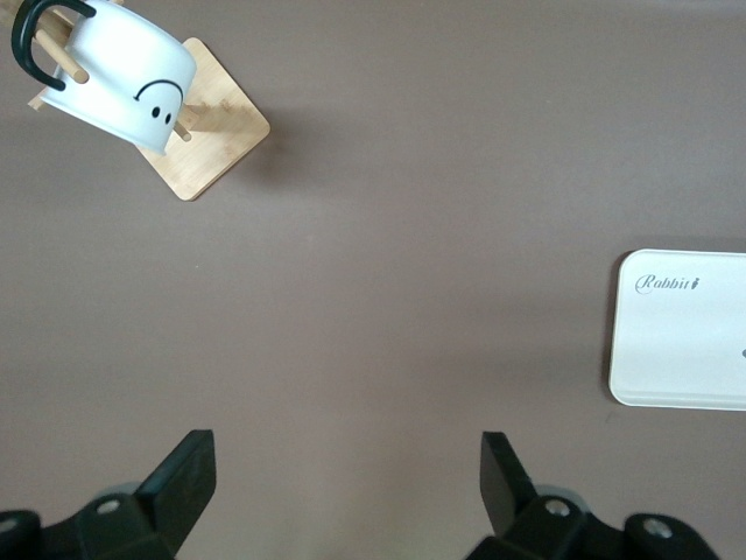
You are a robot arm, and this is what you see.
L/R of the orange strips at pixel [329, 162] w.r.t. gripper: No orange strips visible
